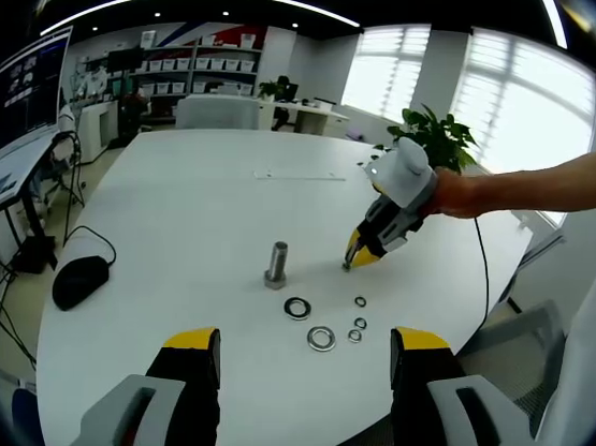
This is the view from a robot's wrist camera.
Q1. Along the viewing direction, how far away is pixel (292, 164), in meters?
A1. Approximately 0.749 meters.

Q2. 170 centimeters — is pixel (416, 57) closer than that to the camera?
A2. Nope.

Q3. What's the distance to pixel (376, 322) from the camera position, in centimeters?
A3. Approximately 29.1 centimeters.

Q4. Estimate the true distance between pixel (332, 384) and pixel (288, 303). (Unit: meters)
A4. Approximately 0.124 meters.

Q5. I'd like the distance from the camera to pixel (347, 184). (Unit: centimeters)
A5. Approximately 70.5 centimeters.

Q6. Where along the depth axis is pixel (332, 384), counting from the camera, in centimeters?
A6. Approximately 20.6 centimeters.

